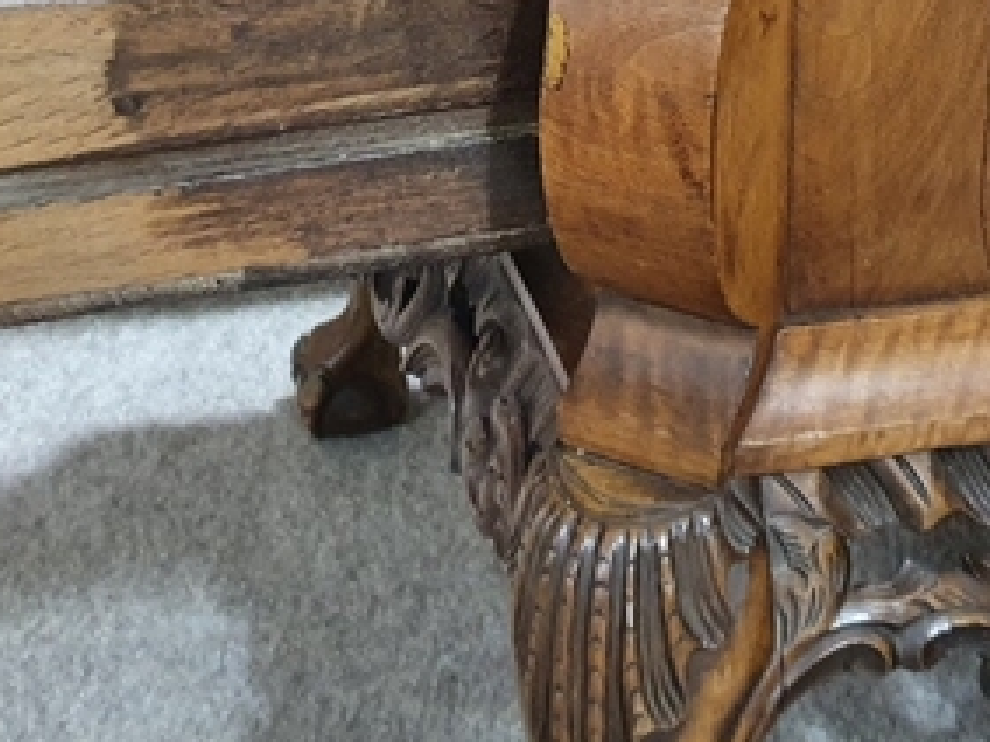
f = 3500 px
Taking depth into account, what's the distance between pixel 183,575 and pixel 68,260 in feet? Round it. about 2 ft
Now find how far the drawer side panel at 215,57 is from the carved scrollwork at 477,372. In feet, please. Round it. about 1 ft
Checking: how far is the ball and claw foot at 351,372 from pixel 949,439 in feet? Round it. about 3 ft
